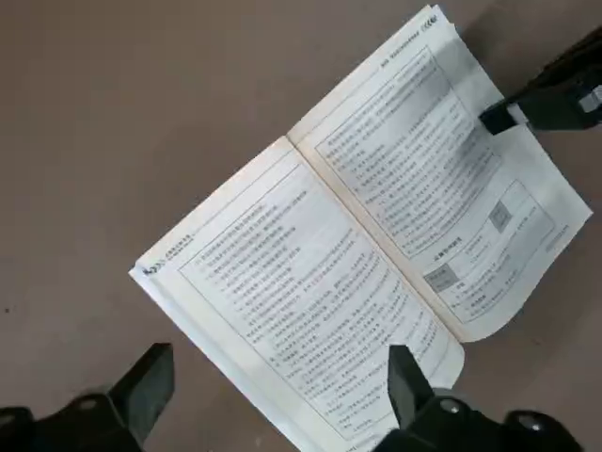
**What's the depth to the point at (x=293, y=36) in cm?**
28.7

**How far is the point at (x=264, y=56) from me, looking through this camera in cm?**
28.5

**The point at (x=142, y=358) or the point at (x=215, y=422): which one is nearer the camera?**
point at (x=142, y=358)

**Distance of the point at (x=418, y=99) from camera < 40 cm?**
yes

